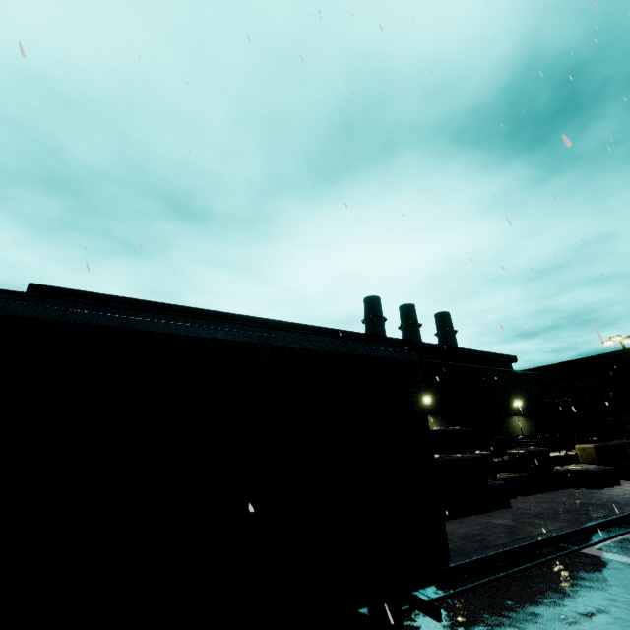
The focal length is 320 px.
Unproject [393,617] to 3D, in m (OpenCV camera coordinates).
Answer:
(0.87, 3.36, 3.49)

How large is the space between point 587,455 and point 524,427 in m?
3.12

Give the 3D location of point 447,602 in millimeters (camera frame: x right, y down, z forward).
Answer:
(2372, 5159, 5645)

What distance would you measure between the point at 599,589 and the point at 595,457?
51.6ft

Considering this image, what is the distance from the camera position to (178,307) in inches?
766

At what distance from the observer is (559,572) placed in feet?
22.1

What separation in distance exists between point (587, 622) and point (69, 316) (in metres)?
8.32

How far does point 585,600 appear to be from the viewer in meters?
5.55

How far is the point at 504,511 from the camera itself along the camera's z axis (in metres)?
11.1

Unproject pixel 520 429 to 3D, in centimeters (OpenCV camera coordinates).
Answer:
(1275, 712, 1956)

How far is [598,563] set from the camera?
7.11 metres

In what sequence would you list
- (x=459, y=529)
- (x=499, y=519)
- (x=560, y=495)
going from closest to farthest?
(x=459, y=529) → (x=499, y=519) → (x=560, y=495)

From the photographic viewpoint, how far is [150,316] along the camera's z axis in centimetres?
327

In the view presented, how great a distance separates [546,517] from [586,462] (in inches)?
443

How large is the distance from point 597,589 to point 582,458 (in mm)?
16013

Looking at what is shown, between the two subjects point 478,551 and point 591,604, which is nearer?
point 591,604

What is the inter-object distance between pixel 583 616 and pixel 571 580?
1.60m

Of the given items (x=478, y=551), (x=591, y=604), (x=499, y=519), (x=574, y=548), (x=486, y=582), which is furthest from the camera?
(x=499, y=519)

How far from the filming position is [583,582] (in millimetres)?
6246

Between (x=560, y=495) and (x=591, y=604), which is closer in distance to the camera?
(x=591, y=604)

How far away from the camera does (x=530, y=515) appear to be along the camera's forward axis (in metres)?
10.5

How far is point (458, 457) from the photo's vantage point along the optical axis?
1141cm

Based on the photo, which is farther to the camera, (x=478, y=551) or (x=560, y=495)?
(x=560, y=495)
